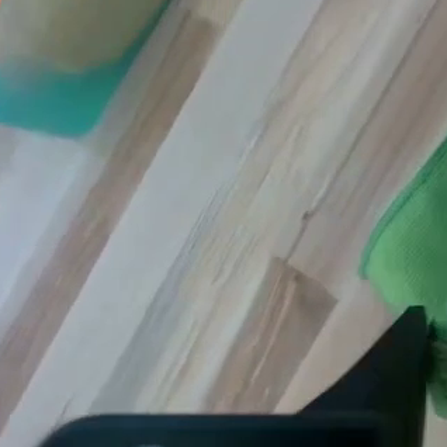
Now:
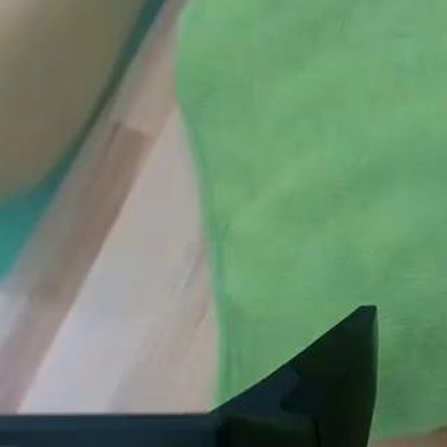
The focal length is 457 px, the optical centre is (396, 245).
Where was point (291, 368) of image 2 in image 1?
on the gripper
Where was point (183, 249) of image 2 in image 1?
[244, 114]
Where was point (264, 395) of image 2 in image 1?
on the gripper
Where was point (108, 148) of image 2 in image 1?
[175, 24]
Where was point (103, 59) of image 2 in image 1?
out of view
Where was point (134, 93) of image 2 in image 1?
out of view
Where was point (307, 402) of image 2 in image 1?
on the gripper
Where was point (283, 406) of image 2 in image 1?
on the gripper
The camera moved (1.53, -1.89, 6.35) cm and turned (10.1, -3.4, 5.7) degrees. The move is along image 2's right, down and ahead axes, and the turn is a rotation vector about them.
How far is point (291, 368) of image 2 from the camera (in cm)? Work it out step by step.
In image 1: it moves with the camera, so can't triangulate
Depth by eye ~ 7.2 cm
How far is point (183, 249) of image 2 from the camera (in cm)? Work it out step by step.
In image 1: (244, 114)
Lens distortion: small
With the camera's turn undone = (244, 114) rotated by (-10.1, 3.4, -5.7) degrees = (270, 213)
Disparity in x = 270 - 183 = 87 px
Pixels from centre = 270 - 396 = -126 px
Depth = (focal length * move right - pixels from centre * move ahead) / disparity = (457 * 1.53 - (-126) * 6.35) / 87 = (699.21 - (-800.1)) / 87 = 1499.31 / 87 = 17.2 cm
